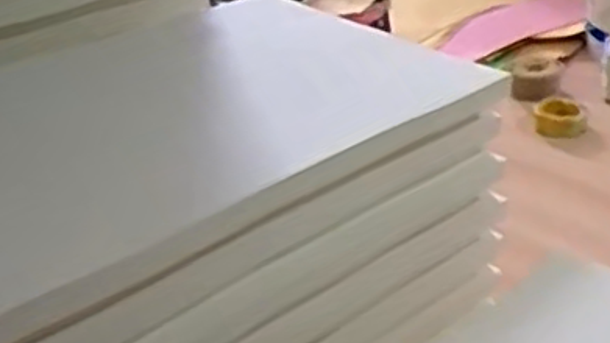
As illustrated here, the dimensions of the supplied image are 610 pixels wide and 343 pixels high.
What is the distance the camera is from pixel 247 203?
501 millimetres

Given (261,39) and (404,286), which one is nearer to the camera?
(404,286)

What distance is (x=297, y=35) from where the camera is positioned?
0.69 metres

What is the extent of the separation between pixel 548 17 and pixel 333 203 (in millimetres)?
878

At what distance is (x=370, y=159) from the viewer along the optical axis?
554 millimetres

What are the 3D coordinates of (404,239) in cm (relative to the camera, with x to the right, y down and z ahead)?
(6.7, 4.5, 61.0)

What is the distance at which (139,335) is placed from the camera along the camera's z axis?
485 millimetres

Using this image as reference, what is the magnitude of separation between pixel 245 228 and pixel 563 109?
69.1 cm

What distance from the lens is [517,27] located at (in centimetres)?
131.1

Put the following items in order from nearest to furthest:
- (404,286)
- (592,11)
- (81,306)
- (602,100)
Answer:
1. (81,306)
2. (404,286)
3. (602,100)
4. (592,11)

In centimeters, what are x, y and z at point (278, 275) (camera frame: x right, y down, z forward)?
(-1.5, 6.1, 54.4)

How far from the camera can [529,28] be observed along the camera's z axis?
1312 millimetres

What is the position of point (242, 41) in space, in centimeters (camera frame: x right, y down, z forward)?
(-4.7, -9.8, 69.6)

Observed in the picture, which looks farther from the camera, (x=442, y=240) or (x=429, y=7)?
(x=429, y=7)

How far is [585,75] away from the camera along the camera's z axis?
47.68 inches

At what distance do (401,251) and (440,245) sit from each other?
3.7 centimetres

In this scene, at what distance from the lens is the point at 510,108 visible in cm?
113.5

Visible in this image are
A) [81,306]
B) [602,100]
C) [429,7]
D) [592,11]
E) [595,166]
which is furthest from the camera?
[429,7]

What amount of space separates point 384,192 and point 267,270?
97mm

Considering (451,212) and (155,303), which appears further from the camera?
(451,212)

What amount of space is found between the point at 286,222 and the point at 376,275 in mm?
97

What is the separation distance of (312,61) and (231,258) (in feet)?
0.68

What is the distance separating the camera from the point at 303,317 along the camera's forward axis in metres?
0.57
